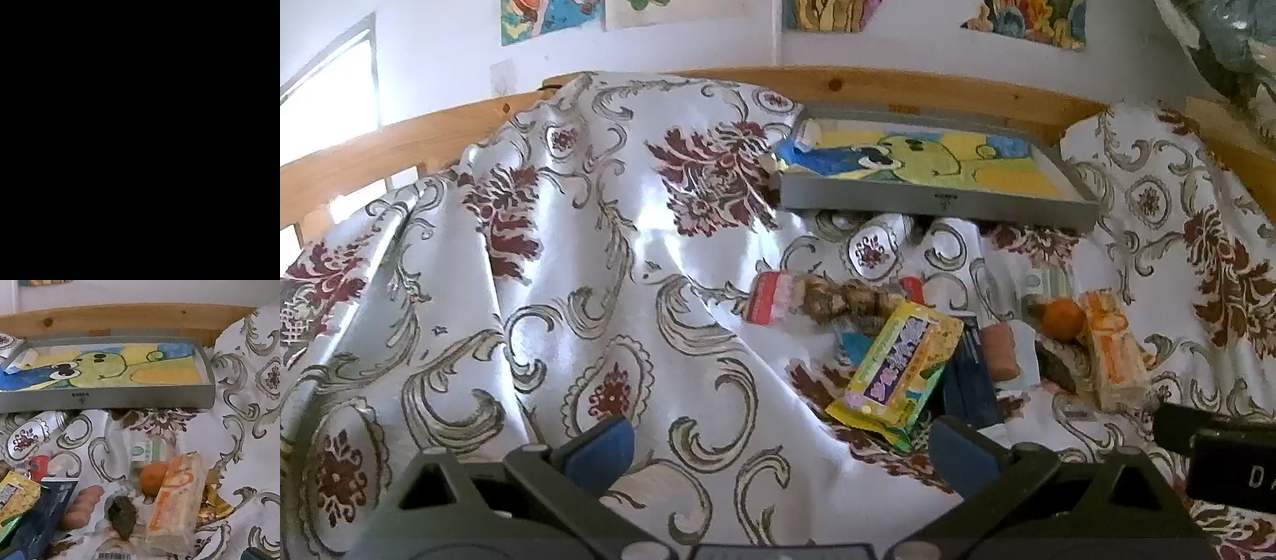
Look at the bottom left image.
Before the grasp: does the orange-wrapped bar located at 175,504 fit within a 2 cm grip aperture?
no
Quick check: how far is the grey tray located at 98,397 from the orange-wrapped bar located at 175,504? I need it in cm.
Close to 21.9 cm.
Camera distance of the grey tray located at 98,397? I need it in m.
It's 0.442 m away.
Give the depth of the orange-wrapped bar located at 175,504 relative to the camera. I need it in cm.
Estimated at 28.4 cm.
